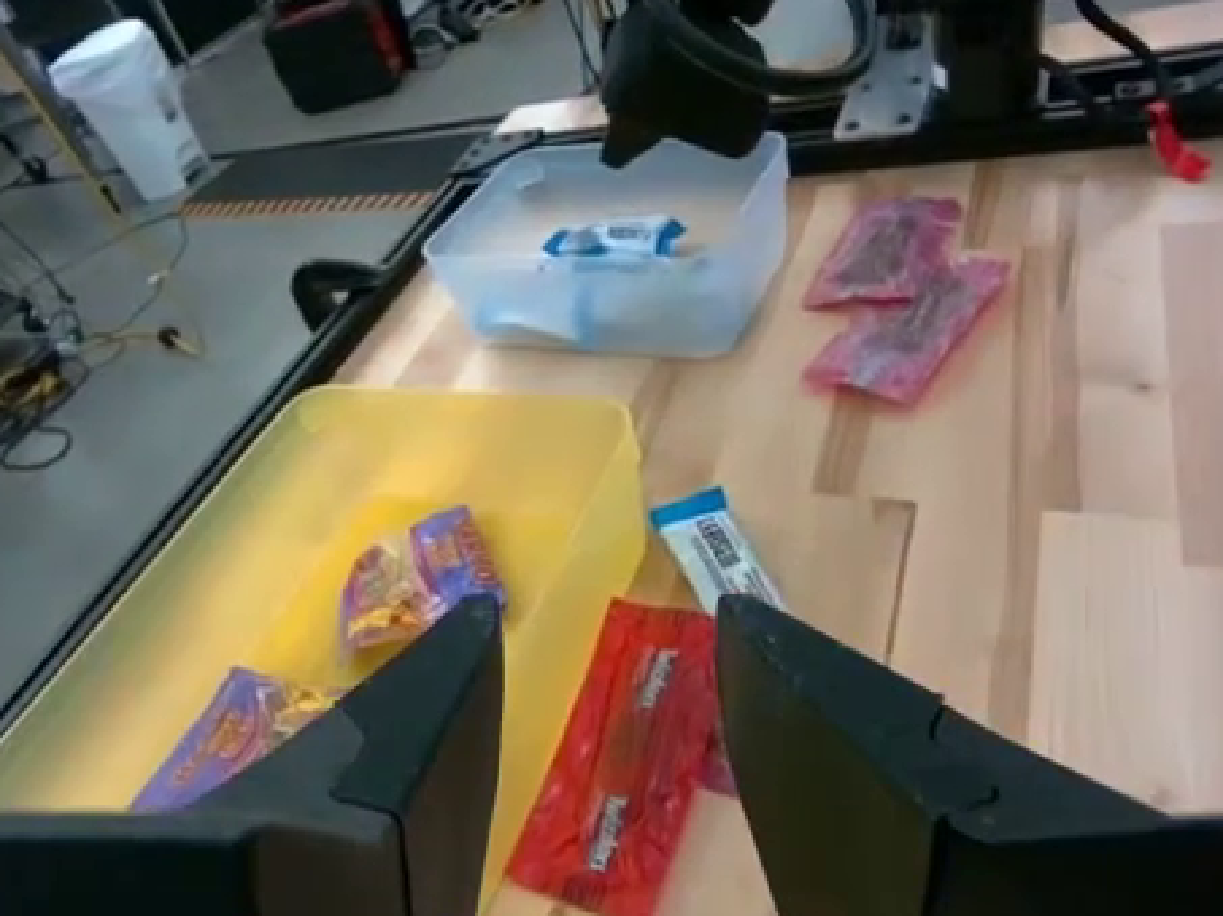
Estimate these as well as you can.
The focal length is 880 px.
What distance is the flat red packet from the camera at? approx. 29.8 cm
Quick check: width of the flat red packet? approx. 5.1 cm
Guess the length of the flat red packet. approx. 11.1 cm
Check which of the wooden table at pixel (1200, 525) and the yellow bin is farther from the camera. the yellow bin
